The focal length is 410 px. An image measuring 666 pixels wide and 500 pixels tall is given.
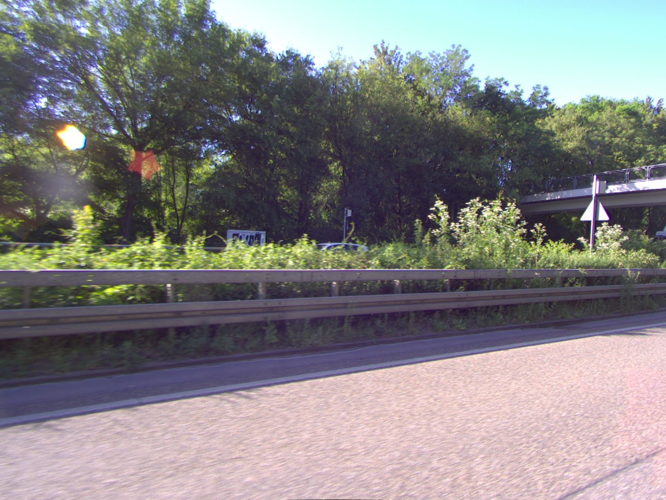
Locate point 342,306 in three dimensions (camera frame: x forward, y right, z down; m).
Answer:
(6.74, 0.16, 0.89)

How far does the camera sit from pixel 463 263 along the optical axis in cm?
858

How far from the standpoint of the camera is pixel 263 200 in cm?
2621

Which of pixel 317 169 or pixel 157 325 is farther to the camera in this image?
pixel 317 169

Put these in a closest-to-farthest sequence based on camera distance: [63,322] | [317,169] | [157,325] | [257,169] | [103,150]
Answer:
[63,322] < [157,325] < [103,150] < [257,169] < [317,169]

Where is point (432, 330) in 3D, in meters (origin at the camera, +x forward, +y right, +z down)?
(7.45, 1.82, 1.41)

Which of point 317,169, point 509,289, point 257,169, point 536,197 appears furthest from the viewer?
point 536,197

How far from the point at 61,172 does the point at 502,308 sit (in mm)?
23811

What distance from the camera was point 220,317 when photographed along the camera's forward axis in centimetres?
573

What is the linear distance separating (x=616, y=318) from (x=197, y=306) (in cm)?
962

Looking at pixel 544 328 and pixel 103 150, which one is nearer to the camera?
pixel 544 328

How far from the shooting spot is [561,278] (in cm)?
1106

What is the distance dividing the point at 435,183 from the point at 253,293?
24008 millimetres

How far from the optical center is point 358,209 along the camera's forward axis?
26902mm

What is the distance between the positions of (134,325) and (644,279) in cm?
1434

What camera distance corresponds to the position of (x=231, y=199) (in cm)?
2274

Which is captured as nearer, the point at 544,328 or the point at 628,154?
the point at 544,328

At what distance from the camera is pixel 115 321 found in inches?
199

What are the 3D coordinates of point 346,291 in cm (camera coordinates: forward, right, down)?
(779, 26, 77)

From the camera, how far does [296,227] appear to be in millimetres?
28995

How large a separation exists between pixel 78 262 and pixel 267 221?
891 inches

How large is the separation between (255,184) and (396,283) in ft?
61.2

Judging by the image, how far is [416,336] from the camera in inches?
281
